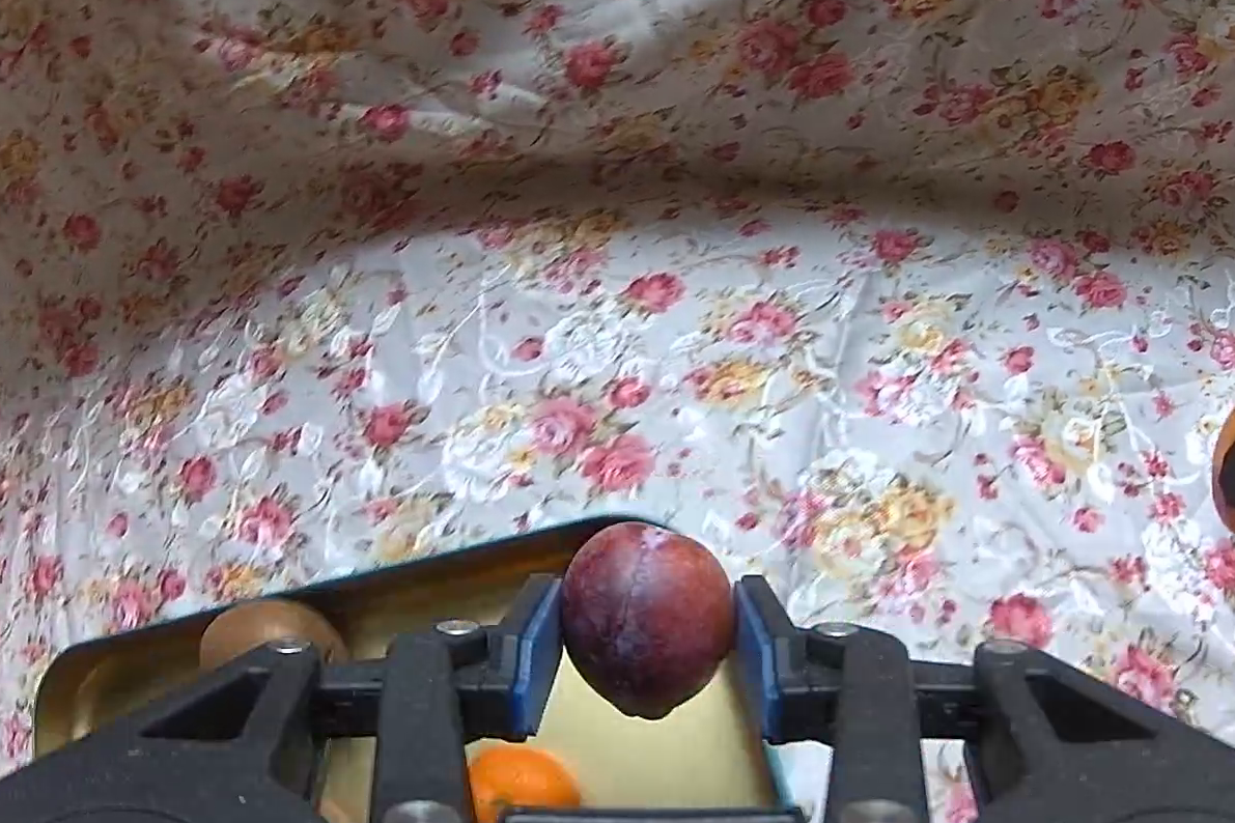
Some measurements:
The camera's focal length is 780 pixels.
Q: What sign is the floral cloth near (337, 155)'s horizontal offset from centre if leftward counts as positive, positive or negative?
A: positive
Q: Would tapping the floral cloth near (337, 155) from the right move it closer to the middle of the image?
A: no
